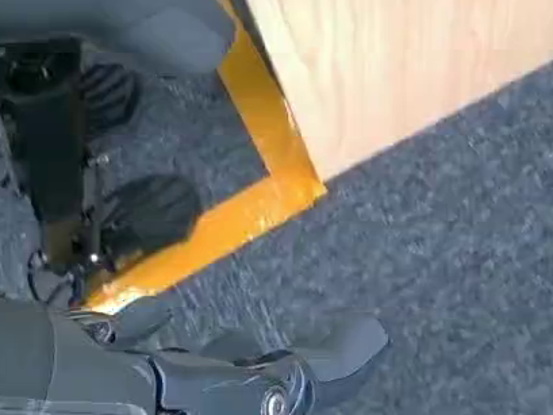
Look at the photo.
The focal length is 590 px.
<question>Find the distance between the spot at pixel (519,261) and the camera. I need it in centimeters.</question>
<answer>Roughly 73.4 cm from the viewpoint.</answer>
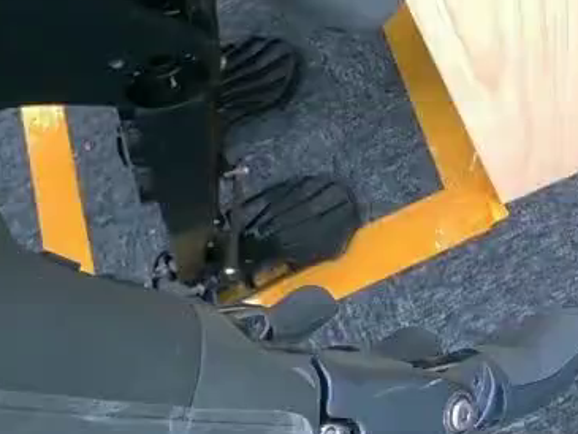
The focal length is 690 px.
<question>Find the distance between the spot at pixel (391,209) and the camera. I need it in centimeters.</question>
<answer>Roughly 81.6 cm from the viewpoint.</answer>
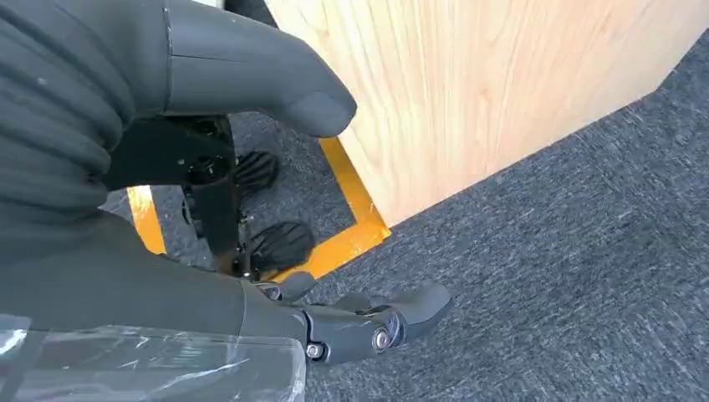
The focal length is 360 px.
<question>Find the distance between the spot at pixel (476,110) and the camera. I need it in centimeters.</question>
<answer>Roughly 52.0 cm from the viewpoint.</answer>
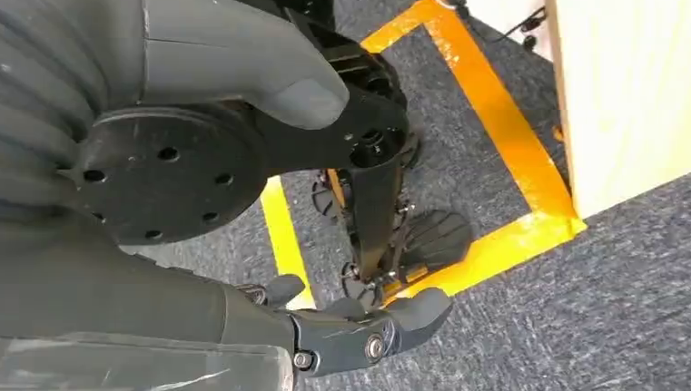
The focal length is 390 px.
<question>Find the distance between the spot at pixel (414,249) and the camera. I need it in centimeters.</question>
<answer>Roughly 73.3 cm from the viewpoint.</answer>
